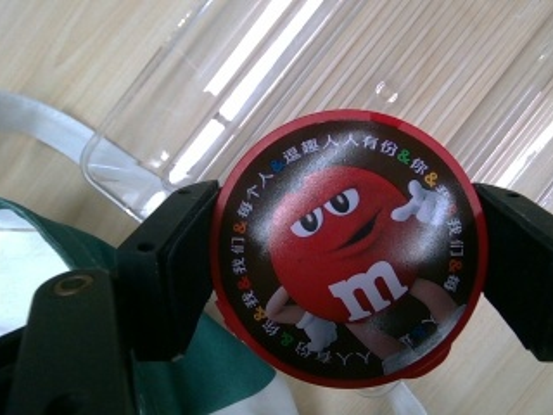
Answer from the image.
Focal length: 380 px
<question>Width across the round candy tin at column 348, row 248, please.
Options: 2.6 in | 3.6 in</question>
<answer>2.6 in</answer>
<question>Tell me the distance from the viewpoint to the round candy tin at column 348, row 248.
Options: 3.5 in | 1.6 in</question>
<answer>3.5 in</answer>
